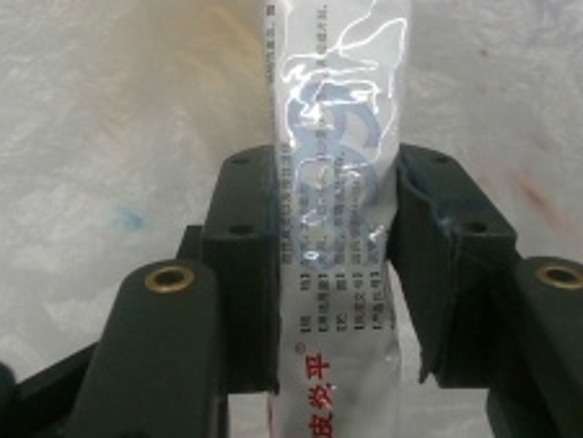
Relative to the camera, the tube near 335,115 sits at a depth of 3.6 inches.
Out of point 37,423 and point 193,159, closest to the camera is point 37,423.
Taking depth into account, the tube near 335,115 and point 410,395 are 4.1 inches apart.
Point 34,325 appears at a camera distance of 6.4 inches.
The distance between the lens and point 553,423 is 2.6 inches.
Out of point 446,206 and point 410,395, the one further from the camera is point 410,395.
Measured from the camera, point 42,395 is 2.7 inches away.
